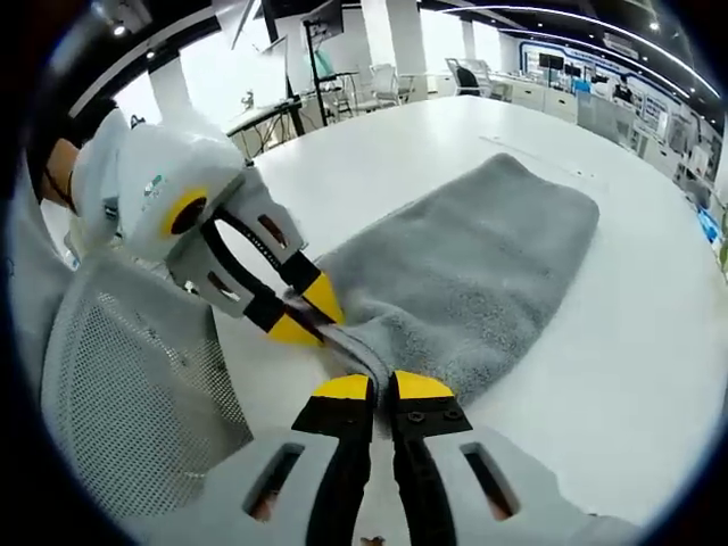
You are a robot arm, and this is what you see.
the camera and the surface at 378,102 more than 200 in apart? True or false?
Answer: False.
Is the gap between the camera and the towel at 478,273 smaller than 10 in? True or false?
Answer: True.
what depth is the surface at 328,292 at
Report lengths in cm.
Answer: 16.9 cm.
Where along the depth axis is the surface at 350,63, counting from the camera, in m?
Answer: 3.473 m.
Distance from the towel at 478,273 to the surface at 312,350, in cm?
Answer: 14.8 cm.
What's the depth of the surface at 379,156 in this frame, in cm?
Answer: 41.1 cm.
